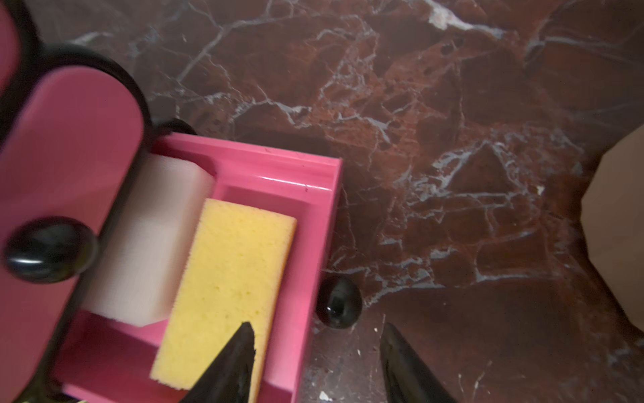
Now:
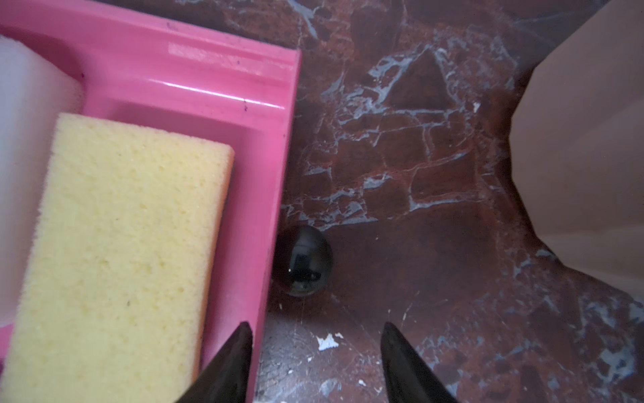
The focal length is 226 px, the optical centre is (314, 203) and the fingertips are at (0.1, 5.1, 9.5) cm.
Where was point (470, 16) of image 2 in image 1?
[526, 115]
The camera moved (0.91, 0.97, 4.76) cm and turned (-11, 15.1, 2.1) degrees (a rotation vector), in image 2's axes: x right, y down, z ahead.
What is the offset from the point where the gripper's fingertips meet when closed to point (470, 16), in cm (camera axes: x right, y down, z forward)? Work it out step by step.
Same point in image 1: (526, 115)
Lens distortion: small, but non-square pixels can throw off triangulation
Depth by eye: about 15.1 cm
Right of the camera: about 10.5 cm
Down from the camera: about -11.6 cm
From the fingertips = (right, down, depth) - fingertips = (10.5, -11.6, 15.1) - (0.1, 5.1, 9.5) = (10.4, -16.7, 5.6) cm
Between the fingers? no
